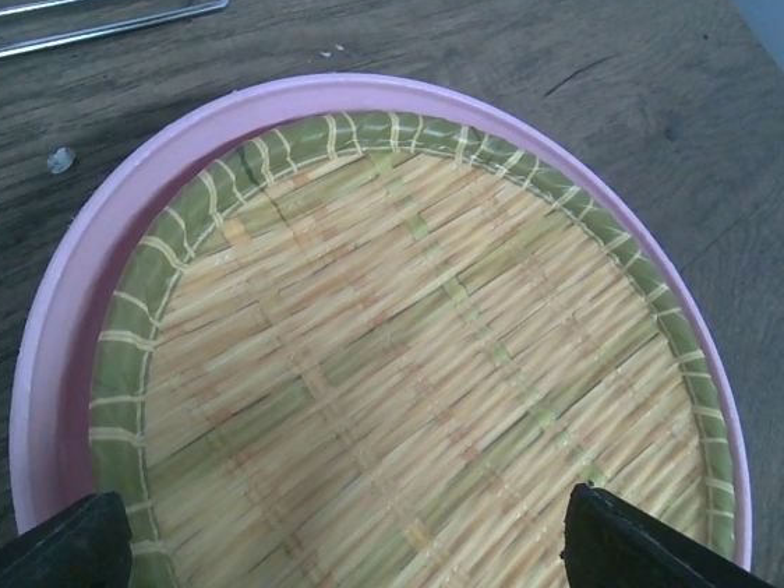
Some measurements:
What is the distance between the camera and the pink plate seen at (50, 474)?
108 millimetres

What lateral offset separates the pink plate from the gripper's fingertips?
Left: 59 millimetres

